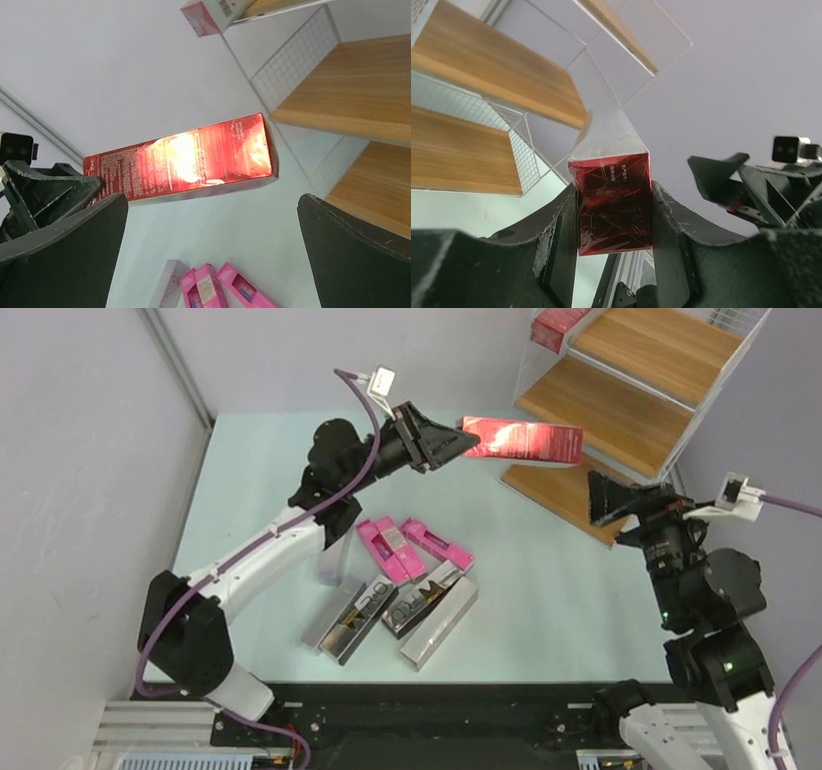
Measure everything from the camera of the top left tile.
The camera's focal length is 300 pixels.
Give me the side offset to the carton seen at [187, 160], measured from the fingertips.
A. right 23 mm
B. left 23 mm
B.
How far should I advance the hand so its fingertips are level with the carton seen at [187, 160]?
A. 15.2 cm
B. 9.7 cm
B.
